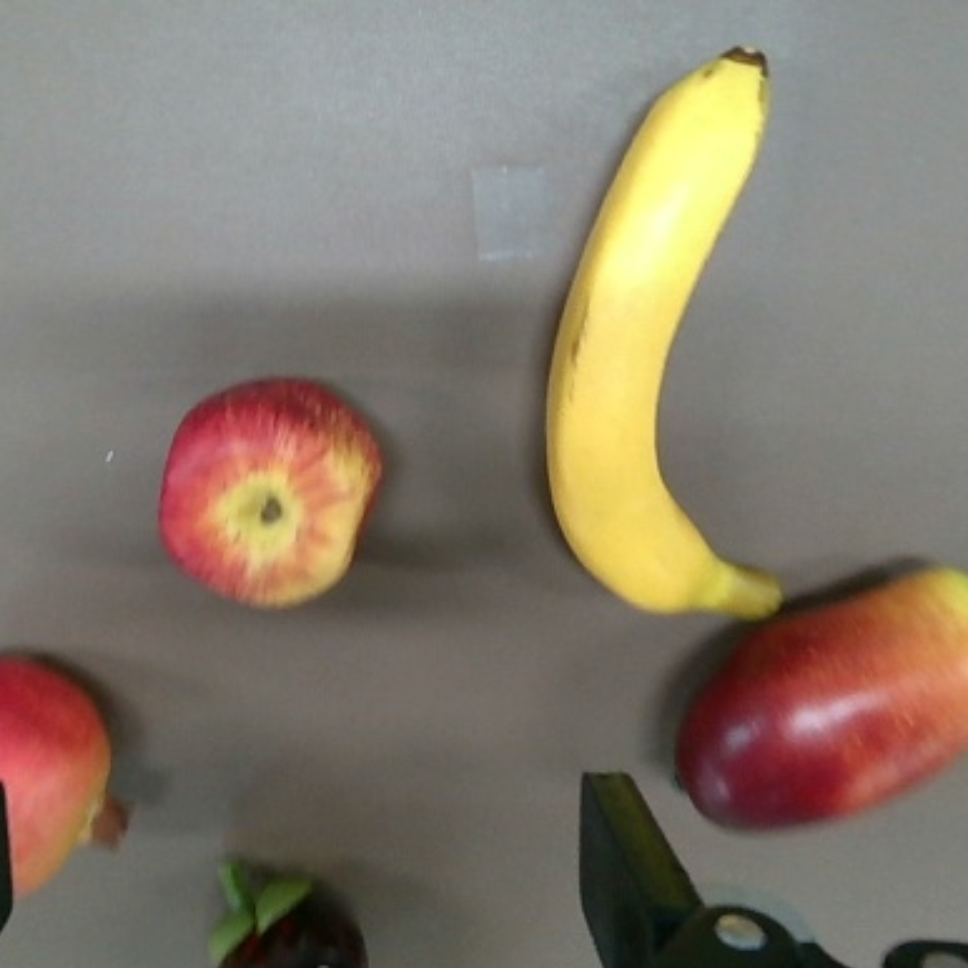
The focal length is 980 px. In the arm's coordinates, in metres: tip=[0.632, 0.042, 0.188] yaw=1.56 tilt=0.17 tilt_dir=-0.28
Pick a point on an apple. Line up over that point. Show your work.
Apple: pixel (269, 492)
Where the gripper would land: (346, 532)
Offset right in the picture ≈ -0.022 m
Offset up in the picture ≈ 0.013 m
Picture right, in the arm's axes = (cos(yaw), sin(yaw)) = (cos(1.56), sin(1.56)) = (0.011, 1.000)
Picture up, in the arm's axes = (-sin(yaw), cos(yaw)) = (-1.000, 0.011)
Move = offset right * picture right + offset up * picture up = -0.022 * (0.011, 1.000) + 0.013 * (-1.000, 0.011) = (-0.013, -0.022) m
Target = tip + move = (0.632, 0.042) + (-0.013, -0.022) = (0.619, 0.020) m
Length of the move = sqrt((-0.013)^2 + (-0.022)^2) = 0.026 m
Already lined up (within 0.02 m)? 0.026 >= 0.02, so no
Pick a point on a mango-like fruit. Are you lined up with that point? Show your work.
Mango-like fruit: pixel (843, 693)
Where the gripper would land: (346, 532)
Offset right in the picture ≈ 0.159 m
Offset up in the picture ≈ -0.060 m
Picture right, in the arm's axes = (cos(yaw), sin(yaw)) = (cos(1.56), sin(1.56)) = (0.011, 1.000)
Picture up, in the arm's axes = (-sin(yaw), cos(yaw)) = (-1.000, 0.011)
Move = offset right * picture right + offset up * picture up = 0.159 * (0.011, 1.000) + (-0.060) * (-1.000, 0.011) = (0.062, 0.158) m
Target = tip + move = (0.632, 0.042) + (0.062, 0.158) = (0.694, 0.200) m
Length of the move = sqrt(0.062^2 + 0.158^2) = 0.170 m
Lined up (within 0.02 m)? 0.170 >= 0.02, so no
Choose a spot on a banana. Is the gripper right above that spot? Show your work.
Banana: pixel (645, 359)
Where the gripper would land: (346, 532)
Offset right in the picture ≈ 0.094 m
Offset up in the picture ≈ 0.046 m
Picture right, in the arm's axes = (cos(yaw), sin(yaw)) = (cos(1.56), sin(1.56)) = (0.011, 1.000)
Picture up, in the arm's axes = (-sin(yaw), cos(yaw)) = (-1.000, 0.011)
Move = offset right * picture right + offset up * picture up = 0.094 * (0.011, 1.000) + 0.046 * (-1.000, 0.011) = (-0.045, 0.095) m
Target = tip + move = (0.632, 0.042) + (-0.045, 0.095) = (0.587, 0.137) m
Length of the move = sqrt((-0.045)^2 + 0.095^2) = 0.105 m
Lined up (within 0.02 m)? 0.105 >= 0.02, so no
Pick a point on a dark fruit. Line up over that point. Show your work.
Dark fruit: pixel (289, 961)
Where the gripper would land: (346, 532)
Offset right in the picture ≈ -0.025 m
Offset up in the picture ≈ -0.171 m
Picture right, in the arm's axes = (cos(yaw), sin(yaw)) = (cos(1.56), sin(1.56)) = (0.011, 1.000)
Picture up, in the arm's axes = (-sin(yaw), cos(yaw)) = (-1.000, 0.011)
Move = offset right * picture right + offset up * picture up = -0.025 * (0.011, 1.000) + (-0.171) * (-1.000, 0.011) = (0.171, -0.027) m
Target = tip + move = (0.632, 0.042) + (0.171, -0.027) = (0.803, 0.015) m
Length of the move = sqrt(0.171^2 + (-0.027)^2) = 0.173 m
Already lined up (within 0.02 m)? 0.173 >= 0.02, so no
